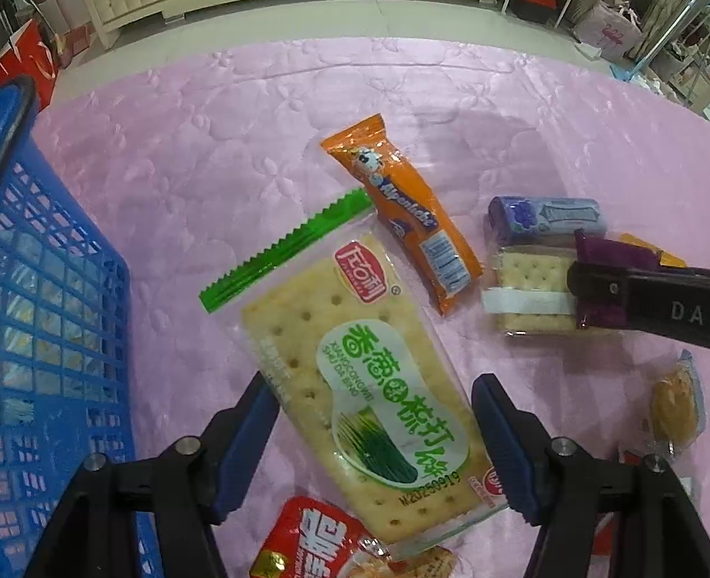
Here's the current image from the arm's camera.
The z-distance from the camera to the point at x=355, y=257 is 11.2 centimeters.
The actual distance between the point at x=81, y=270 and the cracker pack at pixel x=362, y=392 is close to 14.2 centimeters.
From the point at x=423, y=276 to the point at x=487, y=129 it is 12.8 centimeters.
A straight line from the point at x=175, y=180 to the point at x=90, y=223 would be 7.0 centimeters long.
